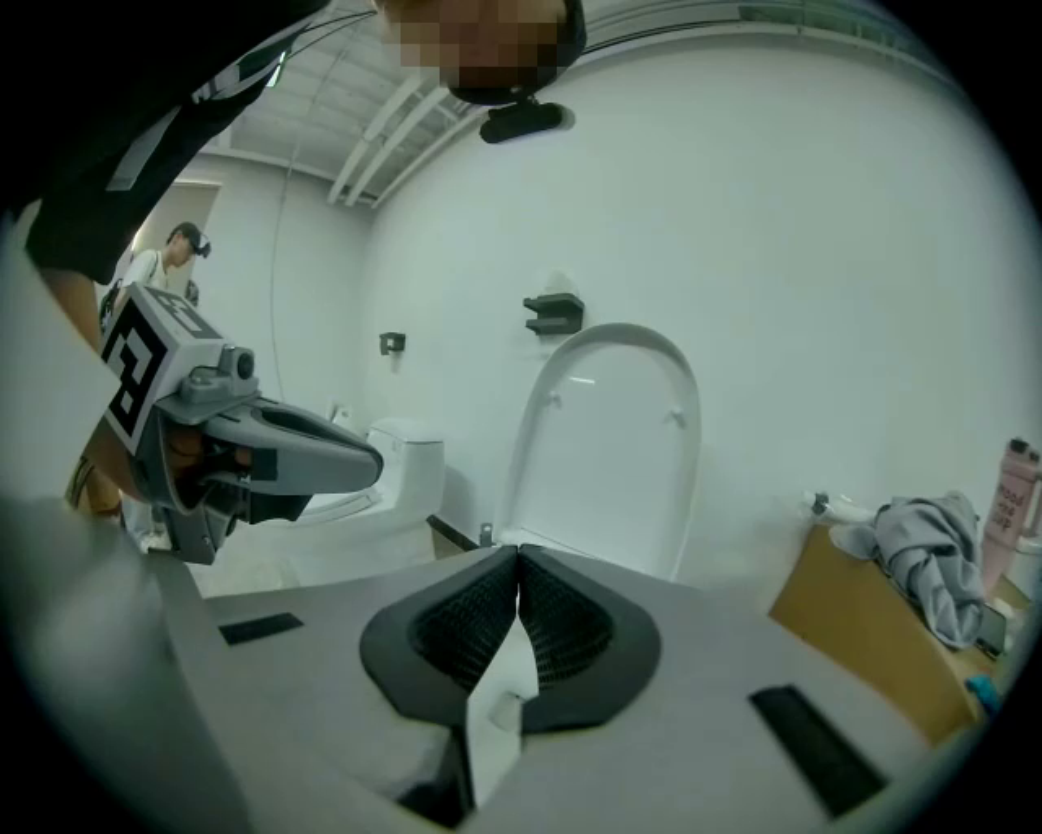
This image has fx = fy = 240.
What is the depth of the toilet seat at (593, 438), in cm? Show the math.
True span: about 37.4 cm
Edge pixels: (522, 422), (698, 462)
Span in the image = sqrt((698 - 522)^2 + (462 - 422)^2) = 180 px
Depth = focal length * true span / span in the image = 240 * 37.4 / 180 = 49.9 cm
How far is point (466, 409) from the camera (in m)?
1.128
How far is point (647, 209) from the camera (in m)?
0.585
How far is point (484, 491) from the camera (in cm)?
105.3
